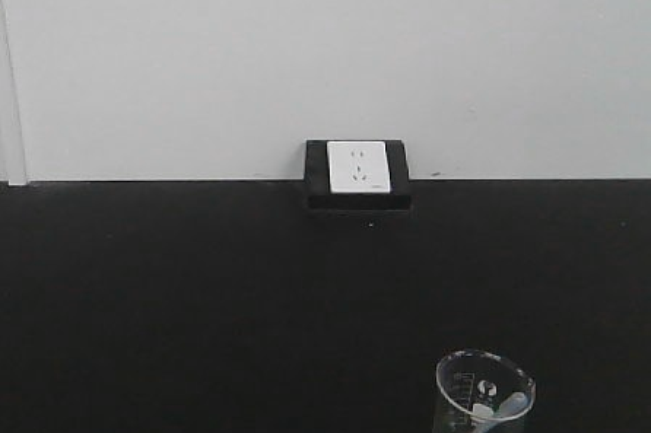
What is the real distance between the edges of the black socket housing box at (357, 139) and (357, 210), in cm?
10.9
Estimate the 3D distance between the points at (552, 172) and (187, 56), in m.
0.591
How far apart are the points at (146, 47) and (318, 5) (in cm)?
24.8
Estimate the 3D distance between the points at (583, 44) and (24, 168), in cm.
84.0
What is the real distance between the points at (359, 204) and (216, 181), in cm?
22.7
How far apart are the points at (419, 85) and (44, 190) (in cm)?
57.7
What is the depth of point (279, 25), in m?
1.006
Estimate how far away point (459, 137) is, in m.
1.075
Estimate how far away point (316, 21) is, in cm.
100.0
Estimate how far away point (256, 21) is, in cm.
100.4
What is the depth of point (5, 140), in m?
1.069
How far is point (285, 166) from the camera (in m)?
1.097
